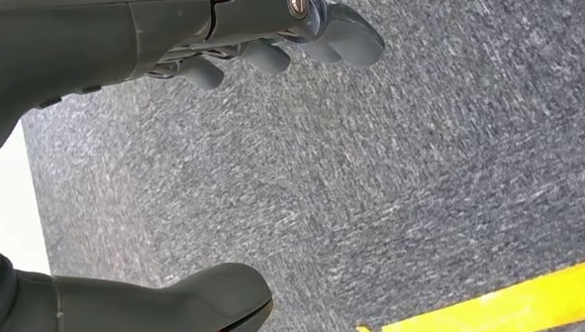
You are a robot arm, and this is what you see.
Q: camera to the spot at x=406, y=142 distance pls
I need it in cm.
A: 68.4 centimetres
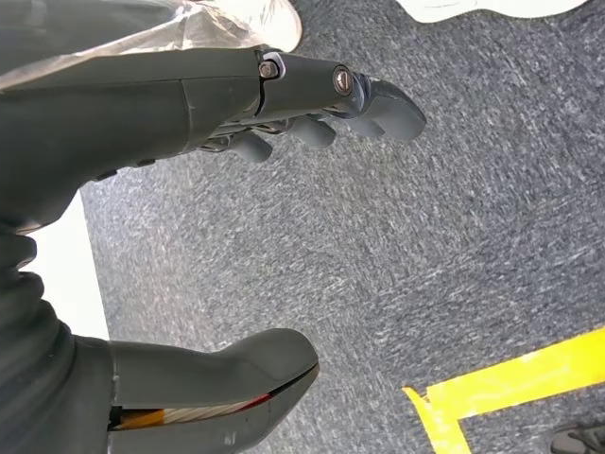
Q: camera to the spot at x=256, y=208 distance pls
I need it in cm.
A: 99.3 centimetres
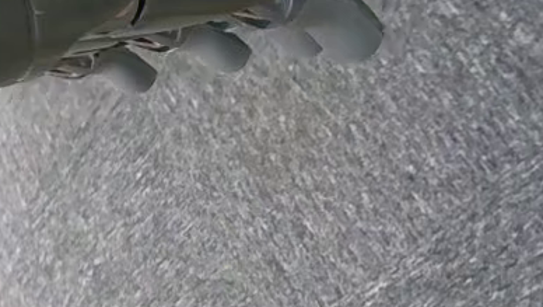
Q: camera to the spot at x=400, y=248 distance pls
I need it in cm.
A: 70.0 centimetres
